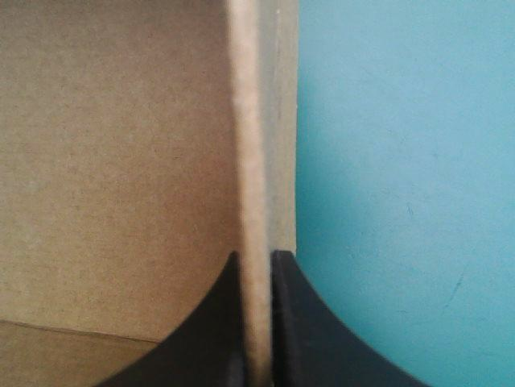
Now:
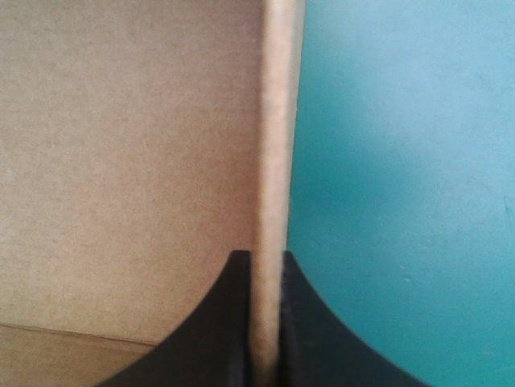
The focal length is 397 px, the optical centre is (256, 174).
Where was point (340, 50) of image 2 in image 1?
[318, 112]
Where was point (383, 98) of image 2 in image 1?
[342, 140]
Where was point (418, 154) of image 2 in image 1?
[362, 174]
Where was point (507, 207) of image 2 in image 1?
[415, 208]
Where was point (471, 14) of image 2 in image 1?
[389, 98]
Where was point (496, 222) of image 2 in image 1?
[409, 218]
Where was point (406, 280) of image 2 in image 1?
[357, 255]
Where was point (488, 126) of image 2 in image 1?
[401, 159]
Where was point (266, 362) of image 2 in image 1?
moved
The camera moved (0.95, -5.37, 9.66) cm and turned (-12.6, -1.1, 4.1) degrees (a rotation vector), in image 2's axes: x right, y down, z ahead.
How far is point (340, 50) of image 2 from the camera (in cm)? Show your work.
Same point in image 1: (318, 112)
Lens distortion: small
Without the rotation = (318, 112) rotated by (12.6, 1.1, -4.1) degrees = (322, 13)
Shift in y = 13 - 50 = -37 px
Pixels from centre = 13 - 174 = -161 px
Depth = (focal length * move down - pixels from centre * move ahead) / shift = (397 * (-5.37) - (-161) * 9.66) / (-37) = (-2131.89 - (-1555.26)) / (-37) = -576.63 / (-37) = 15.6 cm
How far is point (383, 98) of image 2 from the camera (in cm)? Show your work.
Same point in image 1: (342, 140)
Lens distortion: small
Without the rotation = (342, 140) rotated by (12.6, 1.1, -4.1) degrees = (348, 42)
Shift in y = 42 - 98 = -56 px
Pixels from centre = 42 - 174 = -132 px
Depth = (focal length * move down - pixels from centre * move ahead) / shift = (397 * (-5.37) - (-132) * 9.66) / (-56) = (-2131.89 - (-1275.12)) / (-56) = -856.77 / (-56) = 15.3 cm
